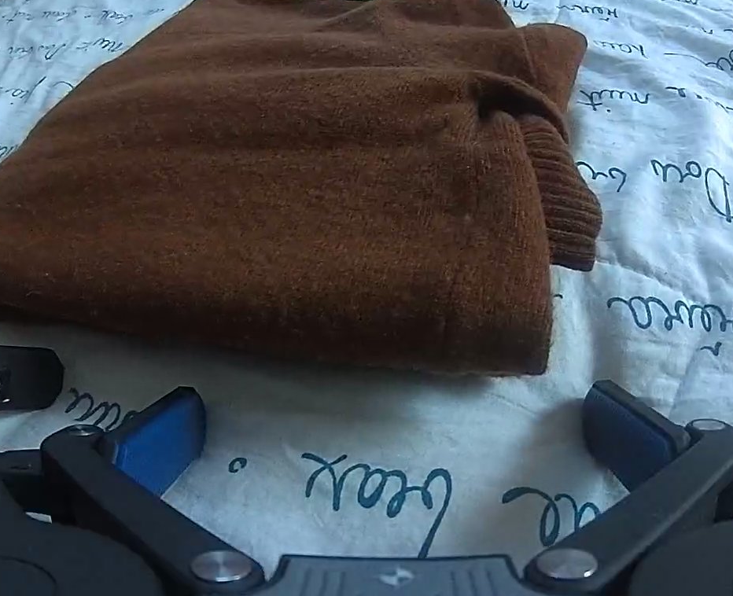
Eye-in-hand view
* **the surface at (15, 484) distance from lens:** 7.7 cm
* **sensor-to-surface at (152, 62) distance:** 22.6 cm
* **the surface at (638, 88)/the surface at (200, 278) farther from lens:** The surface at (638, 88)
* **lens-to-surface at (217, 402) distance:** 14.2 cm
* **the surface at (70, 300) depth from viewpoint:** 14.4 cm
